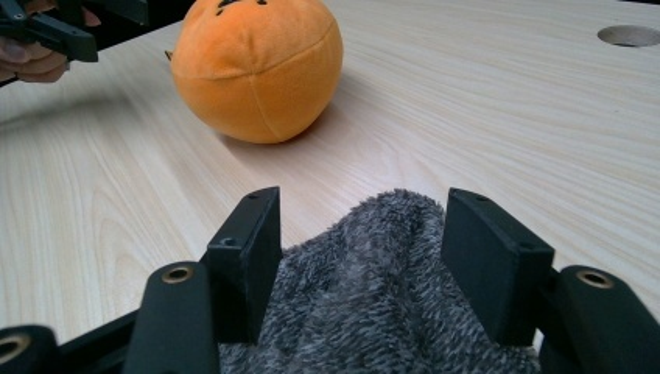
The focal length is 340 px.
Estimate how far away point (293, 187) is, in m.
0.233
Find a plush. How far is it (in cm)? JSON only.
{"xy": [257, 56], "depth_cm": 20.5}
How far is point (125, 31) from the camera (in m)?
0.555
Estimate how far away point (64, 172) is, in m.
0.289
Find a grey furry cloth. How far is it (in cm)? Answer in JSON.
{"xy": [369, 312], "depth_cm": 13.0}
